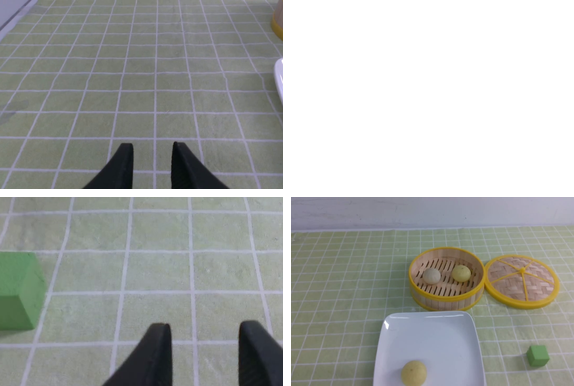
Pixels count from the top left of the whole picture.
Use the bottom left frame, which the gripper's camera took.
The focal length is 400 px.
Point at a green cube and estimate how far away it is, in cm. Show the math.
Pixel: (3, 289)
Edges: (3, 331), (4, 251)
Size in the image = sqrt((4 - 3)**2 + (331 - 251)**2) = 80 px
Real size ~ 4.8 cm
Depth = focal length * real size / size in the image = 400 * 4.8 / 80 = 24.0 cm
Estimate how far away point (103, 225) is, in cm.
31.8
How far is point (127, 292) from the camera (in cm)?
27.1
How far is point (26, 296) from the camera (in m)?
0.23
